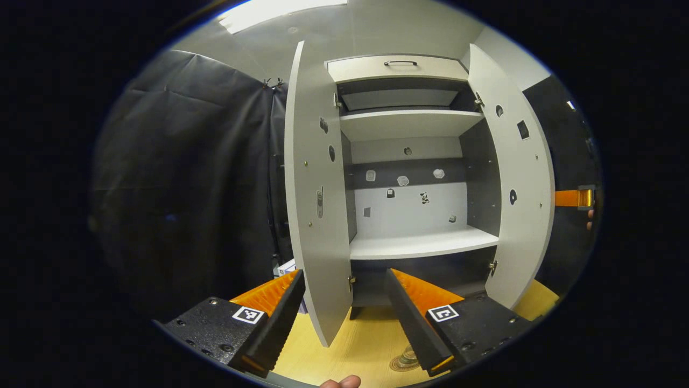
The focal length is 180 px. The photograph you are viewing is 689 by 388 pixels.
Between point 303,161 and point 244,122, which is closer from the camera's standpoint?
point 303,161

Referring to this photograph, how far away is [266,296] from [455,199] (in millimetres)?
741

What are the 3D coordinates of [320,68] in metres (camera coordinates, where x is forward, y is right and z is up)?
(0.307, -0.056, 0.354)

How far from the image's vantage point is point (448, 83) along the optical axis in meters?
0.39

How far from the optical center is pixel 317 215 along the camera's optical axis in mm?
260

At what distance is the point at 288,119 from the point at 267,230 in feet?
2.33

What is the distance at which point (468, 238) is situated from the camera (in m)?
0.43

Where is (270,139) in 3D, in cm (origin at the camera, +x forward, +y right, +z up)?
(79.6, -37.8, 33.5)

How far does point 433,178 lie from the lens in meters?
0.63

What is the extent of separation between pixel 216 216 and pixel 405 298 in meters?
0.69

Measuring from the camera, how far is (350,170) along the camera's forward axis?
2.094 ft

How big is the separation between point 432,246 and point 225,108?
0.98m

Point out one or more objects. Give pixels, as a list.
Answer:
- bright lamp (280, 8)
- round coaster (400, 364)
- yellow wooden tabletop (355, 345)

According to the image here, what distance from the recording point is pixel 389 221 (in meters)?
0.68

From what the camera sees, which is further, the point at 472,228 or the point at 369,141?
the point at 369,141

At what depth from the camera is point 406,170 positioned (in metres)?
0.66

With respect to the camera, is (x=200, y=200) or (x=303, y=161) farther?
(x=200, y=200)

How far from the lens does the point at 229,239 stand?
0.58 m
